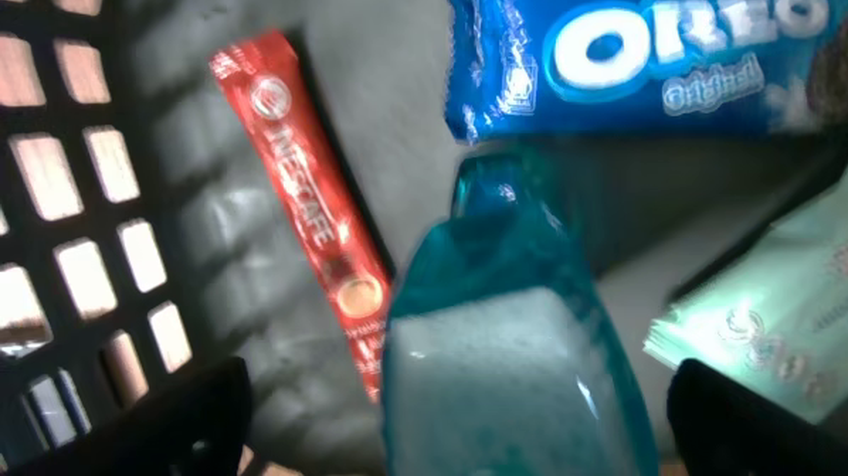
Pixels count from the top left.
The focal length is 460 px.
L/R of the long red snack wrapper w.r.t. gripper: Left.
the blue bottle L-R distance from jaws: Right by 0.8 cm.
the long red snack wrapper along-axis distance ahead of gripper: 10.5 cm.
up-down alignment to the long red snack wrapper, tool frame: Up by 5.0 cm.
